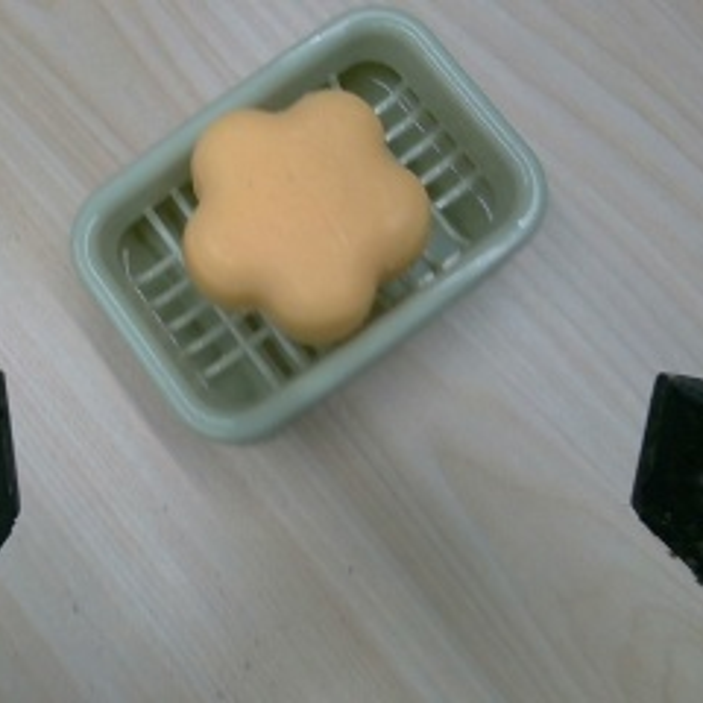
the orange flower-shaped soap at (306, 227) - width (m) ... 0.060
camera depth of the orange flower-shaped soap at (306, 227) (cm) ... 15.9
